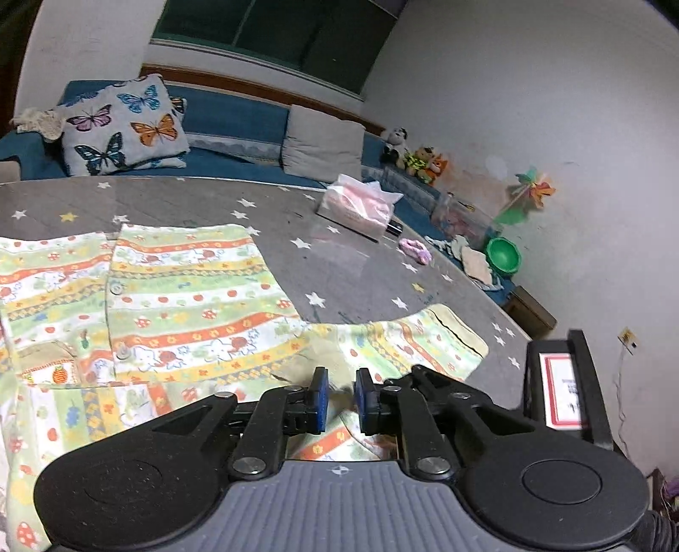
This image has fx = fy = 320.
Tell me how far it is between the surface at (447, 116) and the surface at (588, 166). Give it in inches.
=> Approx. 45.7 in.
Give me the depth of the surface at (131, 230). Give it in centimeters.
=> Approx. 29.9 cm.
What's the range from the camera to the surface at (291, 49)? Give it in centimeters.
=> Approx. 206.2 cm.
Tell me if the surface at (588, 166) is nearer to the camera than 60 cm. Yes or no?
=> No.
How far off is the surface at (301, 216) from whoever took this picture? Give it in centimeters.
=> Approx. 51.4 cm.
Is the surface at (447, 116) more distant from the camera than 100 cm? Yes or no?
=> Yes.
